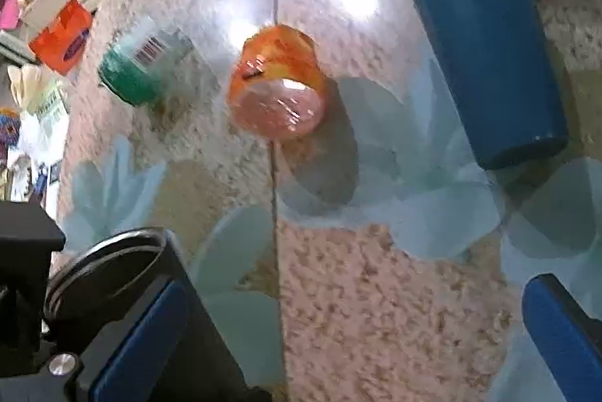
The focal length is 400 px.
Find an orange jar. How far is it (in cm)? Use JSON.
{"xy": [282, 91], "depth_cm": 23.6}
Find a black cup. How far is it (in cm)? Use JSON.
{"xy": [119, 274], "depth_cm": 16.1}
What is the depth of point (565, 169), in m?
0.218
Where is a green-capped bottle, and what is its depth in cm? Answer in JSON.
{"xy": [142, 65], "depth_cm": 31.1}
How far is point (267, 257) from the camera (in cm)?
26.8
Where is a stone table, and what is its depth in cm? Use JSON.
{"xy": [387, 307], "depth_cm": 23.2}
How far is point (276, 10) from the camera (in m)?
0.330
